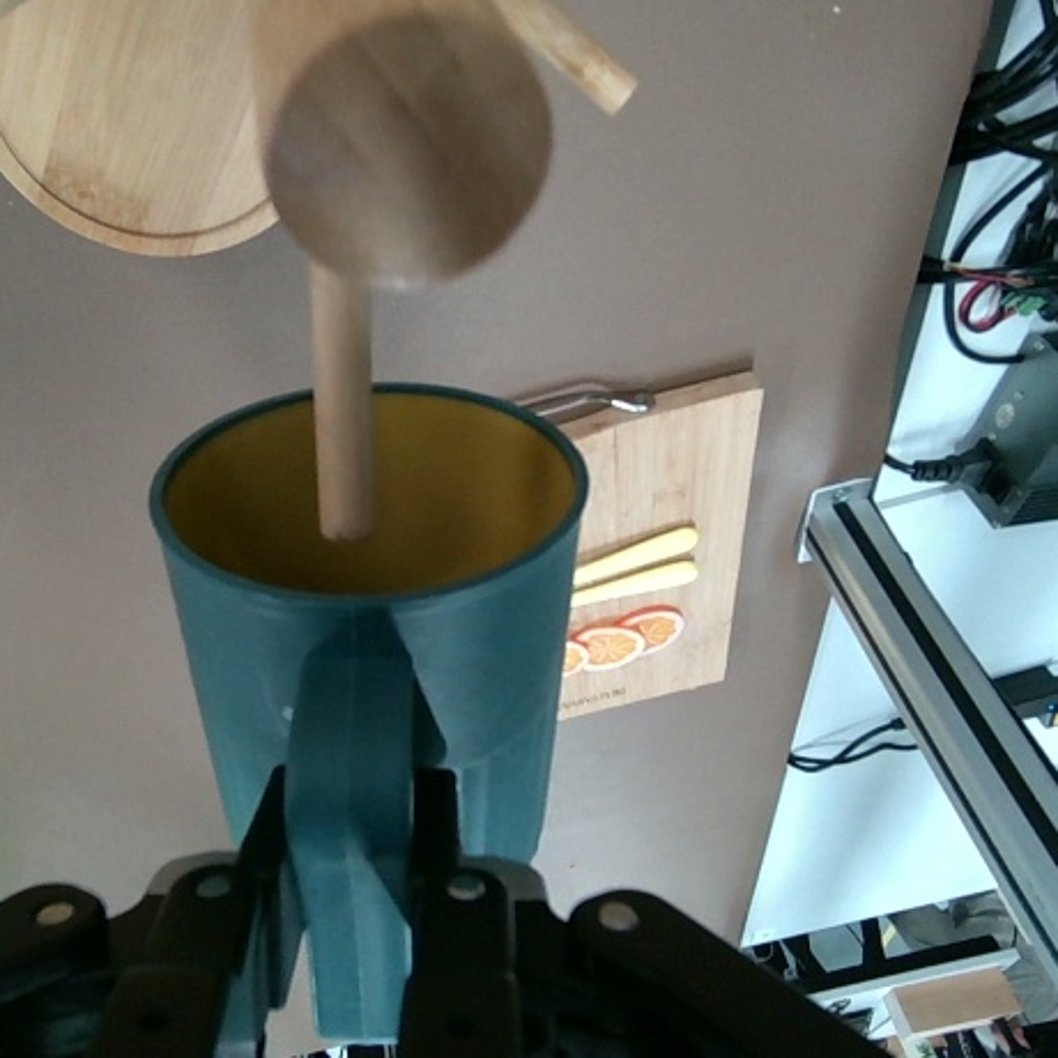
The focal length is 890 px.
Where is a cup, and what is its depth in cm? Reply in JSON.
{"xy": [371, 661], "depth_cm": 13.7}
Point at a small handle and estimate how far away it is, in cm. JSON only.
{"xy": [668, 576], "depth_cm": 59.5}
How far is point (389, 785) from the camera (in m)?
0.118
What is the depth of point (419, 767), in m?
0.152
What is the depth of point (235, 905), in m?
0.113
